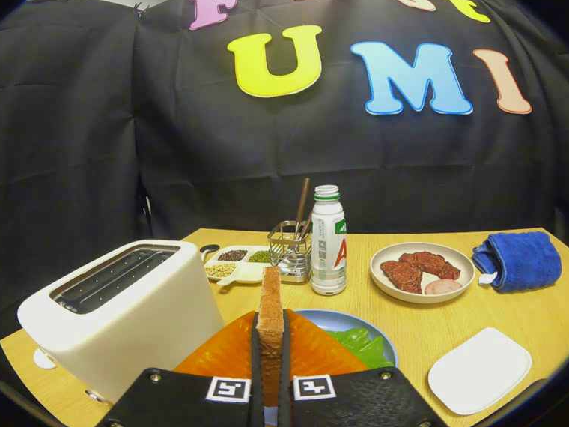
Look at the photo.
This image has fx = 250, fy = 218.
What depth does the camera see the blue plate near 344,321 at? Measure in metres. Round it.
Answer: 0.30 metres.
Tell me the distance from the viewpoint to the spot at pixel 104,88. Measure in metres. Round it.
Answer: 0.60 metres.
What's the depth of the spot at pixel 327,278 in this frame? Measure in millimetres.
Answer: 400 millimetres.
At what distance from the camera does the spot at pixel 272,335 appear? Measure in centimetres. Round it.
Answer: 11 centimetres.
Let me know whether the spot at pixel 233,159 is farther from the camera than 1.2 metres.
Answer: No.
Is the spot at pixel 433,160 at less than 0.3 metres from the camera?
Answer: No.
